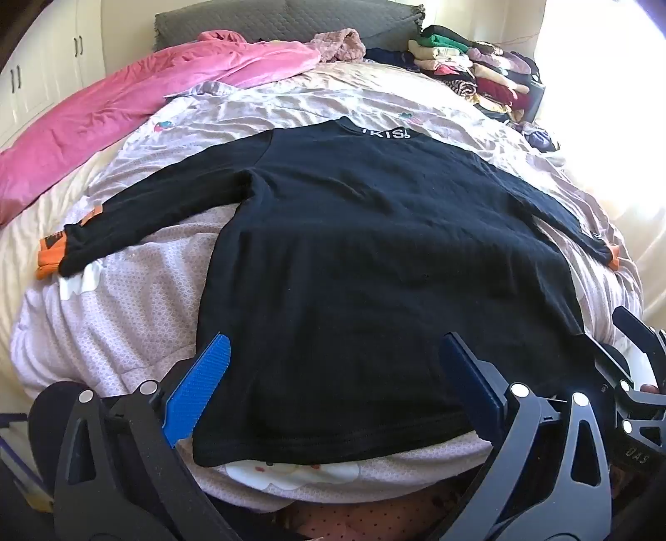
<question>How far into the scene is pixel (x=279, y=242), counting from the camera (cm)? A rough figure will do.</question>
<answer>21 cm</answer>
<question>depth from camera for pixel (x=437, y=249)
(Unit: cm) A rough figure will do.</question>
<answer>22 cm</answer>
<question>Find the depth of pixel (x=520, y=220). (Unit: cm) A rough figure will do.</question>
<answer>29 cm</answer>
